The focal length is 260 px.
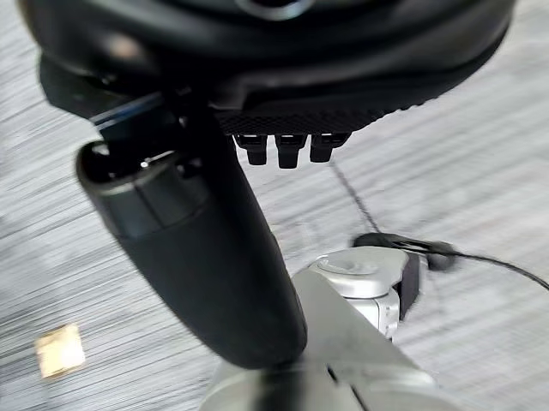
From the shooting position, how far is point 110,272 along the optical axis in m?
0.741

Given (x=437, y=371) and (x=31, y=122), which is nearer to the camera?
(x=437, y=371)

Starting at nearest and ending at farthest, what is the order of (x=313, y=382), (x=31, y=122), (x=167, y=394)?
(x=313, y=382) → (x=167, y=394) → (x=31, y=122)

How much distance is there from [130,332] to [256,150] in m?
0.768

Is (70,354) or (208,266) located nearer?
(208,266)

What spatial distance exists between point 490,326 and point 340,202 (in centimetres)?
43.2

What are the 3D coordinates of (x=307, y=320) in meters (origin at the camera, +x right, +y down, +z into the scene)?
(0.018, 0.055, 0.135)

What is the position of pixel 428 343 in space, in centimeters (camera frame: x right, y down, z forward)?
(35.0, 29.1, 58.5)

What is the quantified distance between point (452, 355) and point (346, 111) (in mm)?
721

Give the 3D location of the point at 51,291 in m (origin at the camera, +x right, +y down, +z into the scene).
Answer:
(-0.646, 0.226, 0.762)

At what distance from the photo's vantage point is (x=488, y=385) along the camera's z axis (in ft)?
1.850

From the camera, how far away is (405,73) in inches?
2.41

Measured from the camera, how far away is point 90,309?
73.6cm

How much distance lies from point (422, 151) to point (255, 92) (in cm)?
69.5

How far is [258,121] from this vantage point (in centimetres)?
7.9

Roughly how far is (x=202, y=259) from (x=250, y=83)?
43 millimetres

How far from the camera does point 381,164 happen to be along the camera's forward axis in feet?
2.116

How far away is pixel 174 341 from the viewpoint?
2.267ft

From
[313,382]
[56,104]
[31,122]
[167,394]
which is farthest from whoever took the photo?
[31,122]

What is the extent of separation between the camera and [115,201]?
0.175 ft

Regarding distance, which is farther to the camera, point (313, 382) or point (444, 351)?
point (444, 351)

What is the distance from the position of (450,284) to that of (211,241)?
0.696m

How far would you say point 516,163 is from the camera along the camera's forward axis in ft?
1.992
